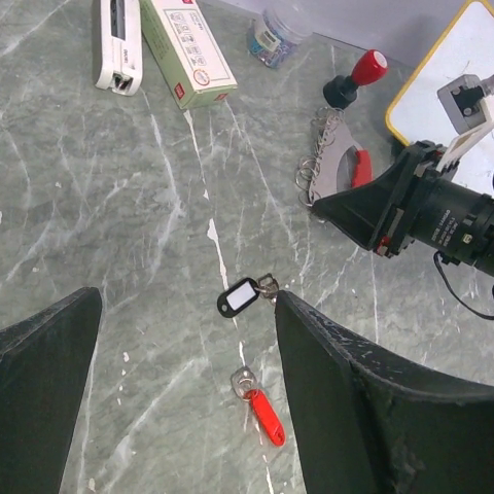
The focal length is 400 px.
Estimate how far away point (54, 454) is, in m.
0.104
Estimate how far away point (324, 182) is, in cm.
47.0
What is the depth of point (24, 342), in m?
0.092
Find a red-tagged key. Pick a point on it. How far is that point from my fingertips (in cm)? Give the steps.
Where the fingertips would meet: at (206, 300), depth ≈ 14.9 cm
Red-tagged key: at (259, 403), depth ≈ 32.5 cm
Forward = object depth - fingertip depth = 32.5 - 14.9 = 17.6 cm
Right of the fingertips ≈ 4.5 cm
Down from the fingertips ≈ 10.6 cm
Distance = √(forward² + right² + down²) = √(17.6² + 4.5² + 10.6²) = 21.0 cm
